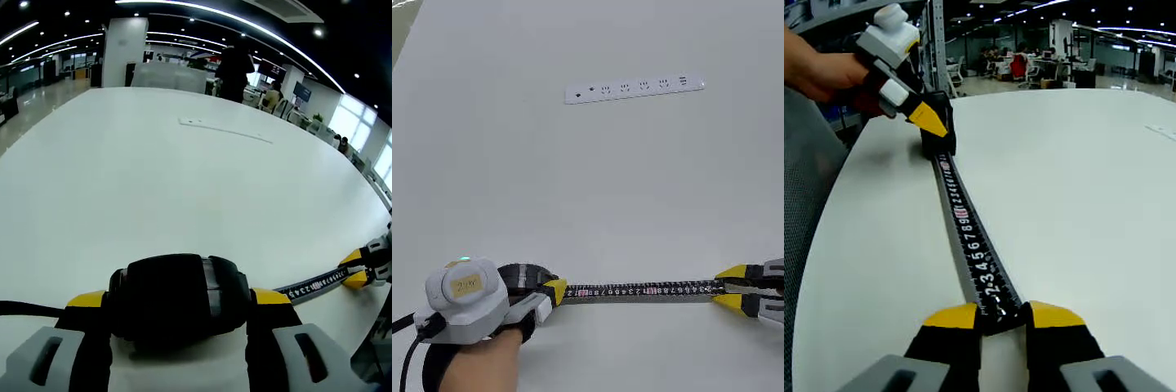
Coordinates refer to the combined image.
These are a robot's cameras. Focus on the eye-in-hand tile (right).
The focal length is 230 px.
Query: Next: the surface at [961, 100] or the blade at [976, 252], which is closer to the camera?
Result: Closer: the blade at [976, 252]
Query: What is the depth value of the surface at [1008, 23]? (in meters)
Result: Roughly 5.138 m.
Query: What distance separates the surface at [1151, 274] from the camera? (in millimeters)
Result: Approximately 128 mm.
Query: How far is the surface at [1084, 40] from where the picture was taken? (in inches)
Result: Roughly 189.7 in from the viewpoint.
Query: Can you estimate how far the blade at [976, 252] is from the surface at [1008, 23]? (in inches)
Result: Roughly 273.5 in in a straight line.
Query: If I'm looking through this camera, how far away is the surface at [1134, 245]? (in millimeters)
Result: Maybe 153 mm.
